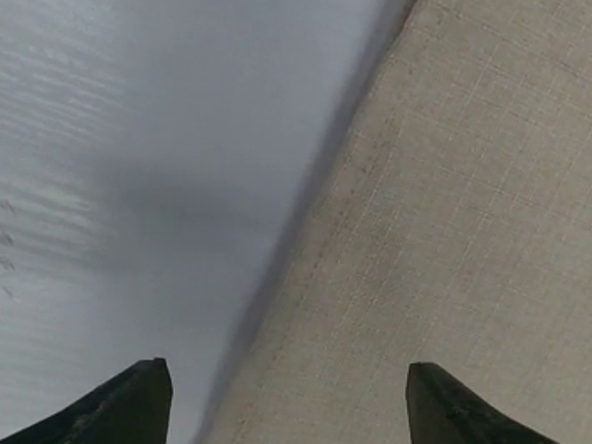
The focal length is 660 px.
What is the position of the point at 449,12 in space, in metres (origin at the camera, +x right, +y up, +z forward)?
(0.038, 0.051, 0.168)

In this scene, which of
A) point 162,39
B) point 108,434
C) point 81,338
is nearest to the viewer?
point 108,434

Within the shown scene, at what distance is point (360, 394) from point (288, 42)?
0.11 meters

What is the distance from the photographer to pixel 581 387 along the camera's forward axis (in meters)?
0.21

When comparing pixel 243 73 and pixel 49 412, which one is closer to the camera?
pixel 243 73

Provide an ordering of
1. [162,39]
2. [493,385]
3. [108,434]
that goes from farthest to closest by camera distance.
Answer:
[493,385] → [162,39] → [108,434]

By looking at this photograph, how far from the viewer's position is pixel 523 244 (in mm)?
192

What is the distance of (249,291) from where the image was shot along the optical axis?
7.29 inches

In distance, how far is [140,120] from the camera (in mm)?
166

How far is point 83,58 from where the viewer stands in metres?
0.16

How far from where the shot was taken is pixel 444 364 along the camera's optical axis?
202 mm

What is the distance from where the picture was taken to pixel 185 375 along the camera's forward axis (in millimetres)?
191

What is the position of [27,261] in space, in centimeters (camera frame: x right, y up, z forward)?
(-7.0, -1.1, 17.4)

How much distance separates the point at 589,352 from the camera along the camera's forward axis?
0.21 metres

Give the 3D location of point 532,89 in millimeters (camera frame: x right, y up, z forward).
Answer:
(63, 35, 177)

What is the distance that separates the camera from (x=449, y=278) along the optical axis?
192 mm

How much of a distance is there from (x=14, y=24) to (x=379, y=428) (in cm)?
15.2

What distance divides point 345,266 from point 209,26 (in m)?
0.07

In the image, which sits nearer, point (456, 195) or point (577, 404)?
point (456, 195)

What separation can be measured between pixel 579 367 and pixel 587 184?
6.2 cm

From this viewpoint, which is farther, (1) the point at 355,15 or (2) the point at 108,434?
(1) the point at 355,15

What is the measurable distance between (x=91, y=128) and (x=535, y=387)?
15.6cm

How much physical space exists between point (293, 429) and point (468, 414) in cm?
11.0
